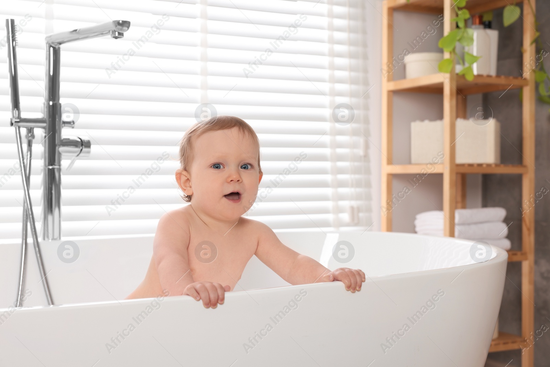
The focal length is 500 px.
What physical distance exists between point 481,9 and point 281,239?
3.78 feet

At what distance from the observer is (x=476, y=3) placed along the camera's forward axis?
5.84 ft

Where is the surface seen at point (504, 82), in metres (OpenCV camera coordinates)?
(0.74, -0.32, 1.62)

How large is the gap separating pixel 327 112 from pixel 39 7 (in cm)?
96

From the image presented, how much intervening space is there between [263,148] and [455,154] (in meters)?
0.63

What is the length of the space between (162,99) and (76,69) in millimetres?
256

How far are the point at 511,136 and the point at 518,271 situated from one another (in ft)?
1.63

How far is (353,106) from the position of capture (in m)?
1.82

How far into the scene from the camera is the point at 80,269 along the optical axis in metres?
1.20

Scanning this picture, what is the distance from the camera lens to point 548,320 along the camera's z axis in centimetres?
174

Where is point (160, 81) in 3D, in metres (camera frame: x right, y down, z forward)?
(-0.35, -0.32, 1.56)

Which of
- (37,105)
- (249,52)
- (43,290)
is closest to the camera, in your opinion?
(43,290)

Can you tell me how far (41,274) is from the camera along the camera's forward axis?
1.14 metres

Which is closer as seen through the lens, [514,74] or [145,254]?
[145,254]

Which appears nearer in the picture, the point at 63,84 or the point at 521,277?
the point at 63,84

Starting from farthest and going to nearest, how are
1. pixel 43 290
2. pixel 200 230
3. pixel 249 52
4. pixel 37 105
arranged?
pixel 249 52 > pixel 37 105 > pixel 43 290 > pixel 200 230

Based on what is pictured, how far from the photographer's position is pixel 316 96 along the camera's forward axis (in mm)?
1789

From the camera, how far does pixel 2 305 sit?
114 centimetres

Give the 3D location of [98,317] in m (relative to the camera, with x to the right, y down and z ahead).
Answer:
(-0.20, 0.16, 0.58)

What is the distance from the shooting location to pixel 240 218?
42.4 inches

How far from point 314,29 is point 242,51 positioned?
0.96ft

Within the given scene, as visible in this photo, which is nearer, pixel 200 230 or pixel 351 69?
pixel 200 230

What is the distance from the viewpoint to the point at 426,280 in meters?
0.78
